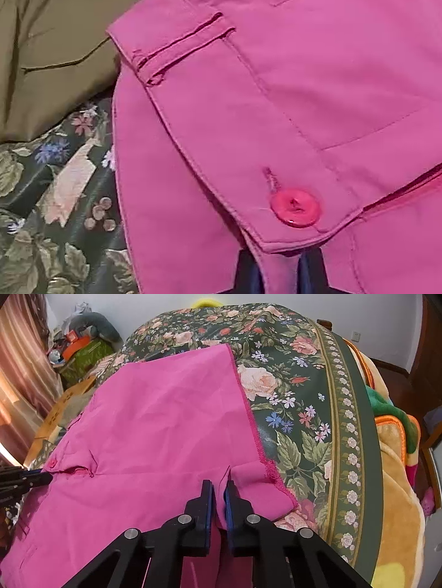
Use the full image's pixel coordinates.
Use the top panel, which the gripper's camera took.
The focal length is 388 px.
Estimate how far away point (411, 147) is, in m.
0.148
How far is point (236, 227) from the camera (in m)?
0.130
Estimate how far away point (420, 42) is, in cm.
18.5
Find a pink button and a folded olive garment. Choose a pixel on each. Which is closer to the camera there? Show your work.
Pink button: at (296, 205), depth: about 12.7 cm
Folded olive garment: at (13, 55), depth: about 24.7 cm
Comparison: 12.7 < 24.7
Closer: pink button
